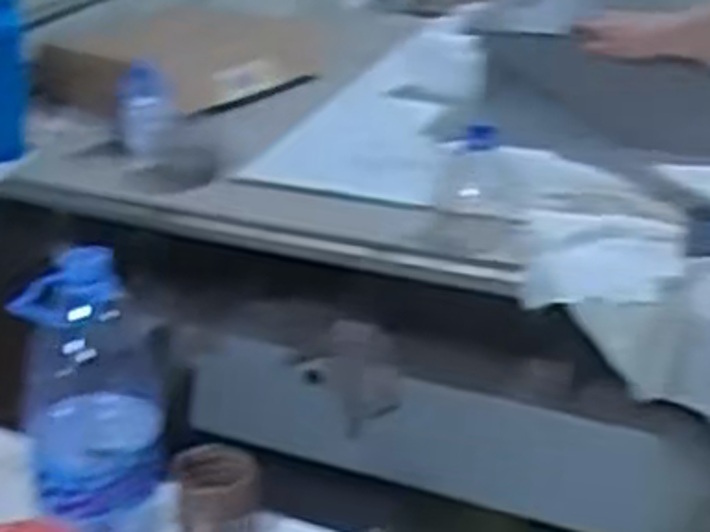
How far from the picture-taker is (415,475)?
2.141 m

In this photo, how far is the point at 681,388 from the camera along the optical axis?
4.623 ft

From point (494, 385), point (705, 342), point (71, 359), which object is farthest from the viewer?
point (494, 385)

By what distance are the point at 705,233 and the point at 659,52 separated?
0.377 metres

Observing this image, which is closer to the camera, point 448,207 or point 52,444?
point 52,444

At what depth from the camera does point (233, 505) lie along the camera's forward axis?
1006 mm

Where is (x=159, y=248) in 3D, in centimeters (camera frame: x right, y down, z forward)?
(-32.0, -2.9, 212.8)

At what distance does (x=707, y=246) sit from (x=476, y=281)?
252 millimetres

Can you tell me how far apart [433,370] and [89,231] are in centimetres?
58.2

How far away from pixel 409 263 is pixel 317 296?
1.569 ft

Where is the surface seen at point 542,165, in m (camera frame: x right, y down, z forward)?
(0.243, -0.132, 1.726)

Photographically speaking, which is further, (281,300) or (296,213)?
(281,300)

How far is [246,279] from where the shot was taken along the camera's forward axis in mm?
2088

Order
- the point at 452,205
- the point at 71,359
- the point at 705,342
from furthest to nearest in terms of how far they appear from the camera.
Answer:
1. the point at 452,205
2. the point at 705,342
3. the point at 71,359

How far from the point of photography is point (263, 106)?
1950mm

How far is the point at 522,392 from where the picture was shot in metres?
1.978

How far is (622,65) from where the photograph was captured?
1806 mm

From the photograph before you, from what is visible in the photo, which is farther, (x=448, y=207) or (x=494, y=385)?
(x=494, y=385)

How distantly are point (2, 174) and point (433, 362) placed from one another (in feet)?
2.336

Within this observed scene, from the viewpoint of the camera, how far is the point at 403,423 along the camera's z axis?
81.46 inches

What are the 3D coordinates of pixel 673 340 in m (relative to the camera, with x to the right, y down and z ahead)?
(0.326, 0.076, 1.378)

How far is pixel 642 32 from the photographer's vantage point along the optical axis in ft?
5.788

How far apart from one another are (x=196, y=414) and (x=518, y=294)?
0.889 m
